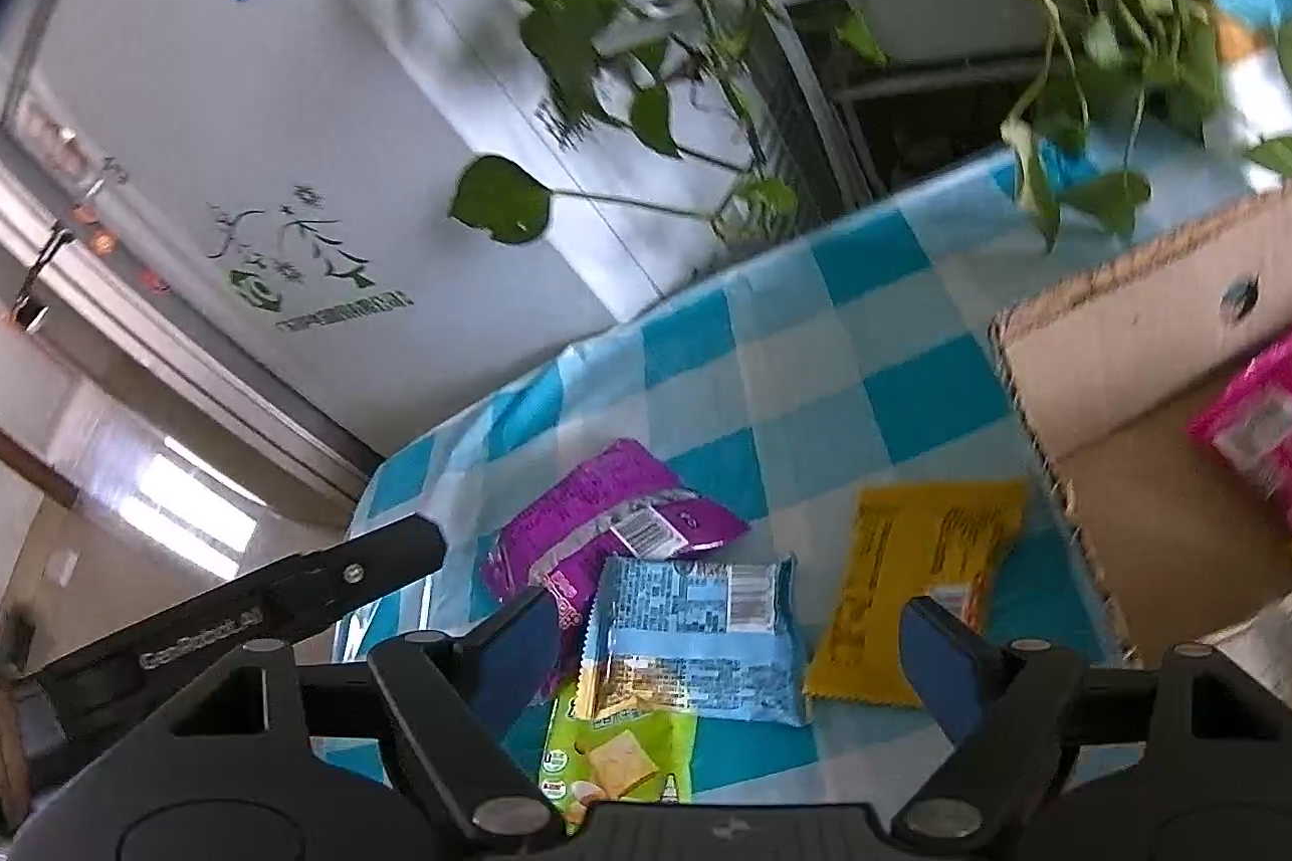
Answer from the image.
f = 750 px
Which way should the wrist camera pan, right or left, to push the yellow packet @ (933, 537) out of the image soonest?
Left
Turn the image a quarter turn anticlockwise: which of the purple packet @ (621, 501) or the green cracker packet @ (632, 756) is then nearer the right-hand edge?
The green cracker packet
